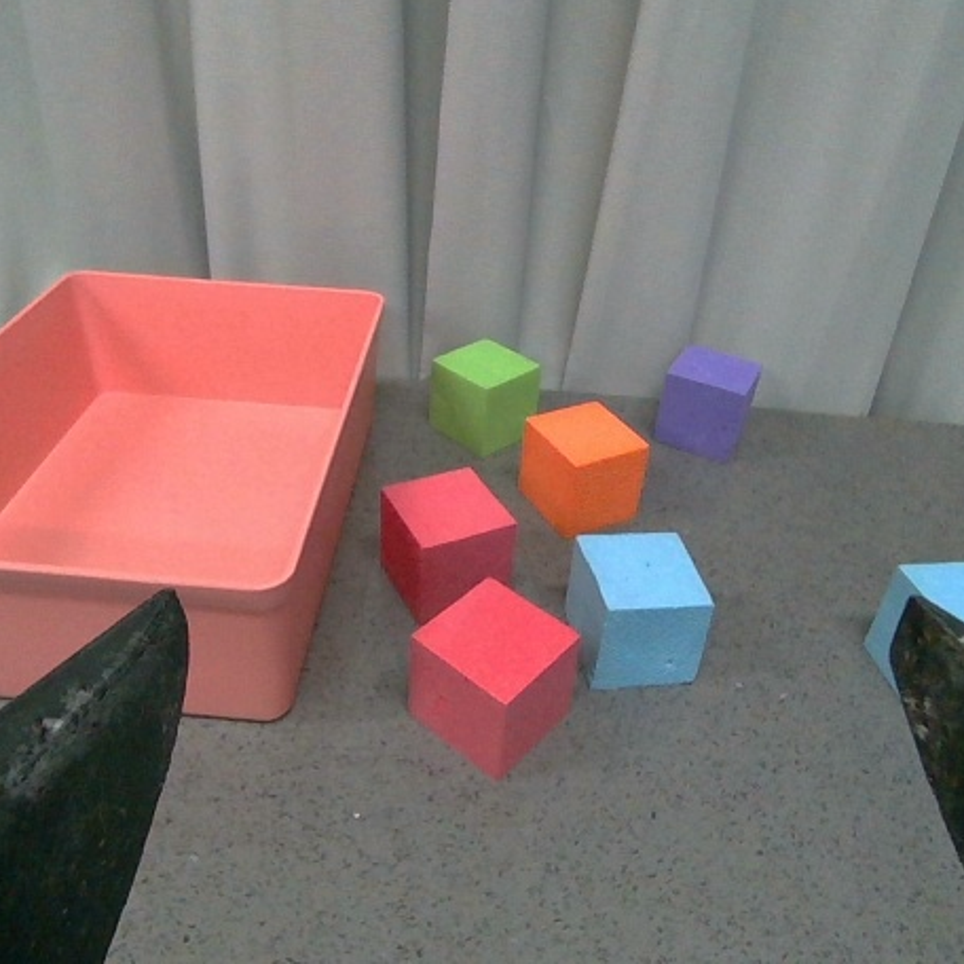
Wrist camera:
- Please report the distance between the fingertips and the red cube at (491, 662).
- The gap from the gripper tips to the red cube at (491, 662) is around 30.0 centimetres.
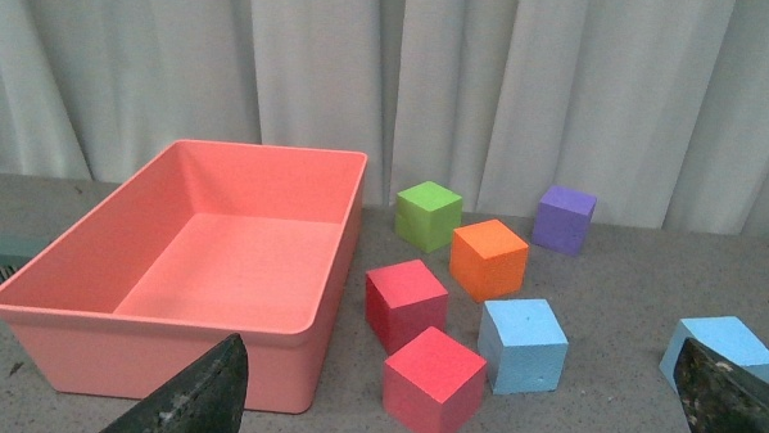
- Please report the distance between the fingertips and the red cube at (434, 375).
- The gap from the gripper tips to the red cube at (434, 375) is around 30.2 centimetres.
